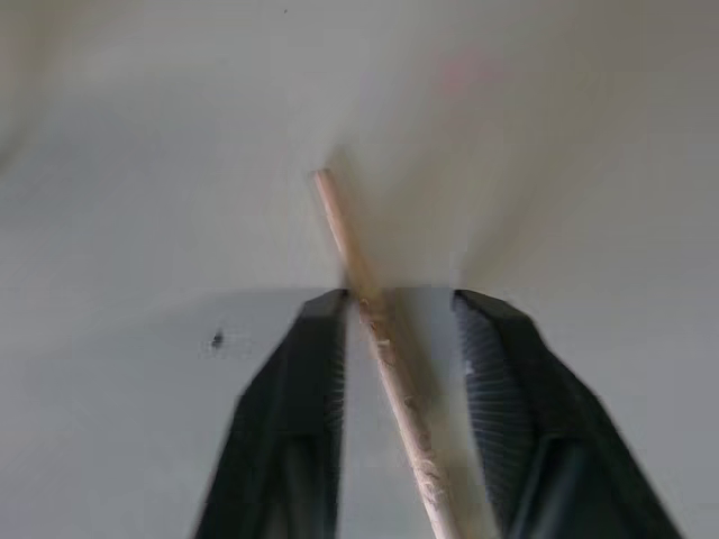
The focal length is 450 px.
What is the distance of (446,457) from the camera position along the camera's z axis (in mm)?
95

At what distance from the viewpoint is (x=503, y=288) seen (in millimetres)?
102

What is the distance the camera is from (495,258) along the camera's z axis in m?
0.103

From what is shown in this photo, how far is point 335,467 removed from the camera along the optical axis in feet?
0.246

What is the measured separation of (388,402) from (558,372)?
0.131ft

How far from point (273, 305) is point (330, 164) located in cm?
3.6

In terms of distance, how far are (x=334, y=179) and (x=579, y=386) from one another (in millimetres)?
67

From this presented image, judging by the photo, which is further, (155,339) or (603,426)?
(155,339)

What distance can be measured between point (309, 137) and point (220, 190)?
2.4cm

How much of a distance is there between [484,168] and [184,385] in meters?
0.085

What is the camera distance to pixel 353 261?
0.334ft

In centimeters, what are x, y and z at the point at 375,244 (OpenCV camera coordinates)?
(0.4, -0.6, 10.2)

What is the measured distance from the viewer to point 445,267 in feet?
0.335

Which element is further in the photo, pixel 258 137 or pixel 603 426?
pixel 258 137

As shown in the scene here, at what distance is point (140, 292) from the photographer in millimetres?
100

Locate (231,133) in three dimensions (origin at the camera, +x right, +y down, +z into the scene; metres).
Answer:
(-0.030, -0.033, 0.104)

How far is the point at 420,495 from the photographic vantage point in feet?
0.311

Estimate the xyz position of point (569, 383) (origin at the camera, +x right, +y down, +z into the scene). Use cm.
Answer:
(3.3, 1.8, 6.9)

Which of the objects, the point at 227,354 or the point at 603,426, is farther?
the point at 227,354

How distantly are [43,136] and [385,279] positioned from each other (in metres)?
0.087

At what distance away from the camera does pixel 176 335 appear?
0.326ft
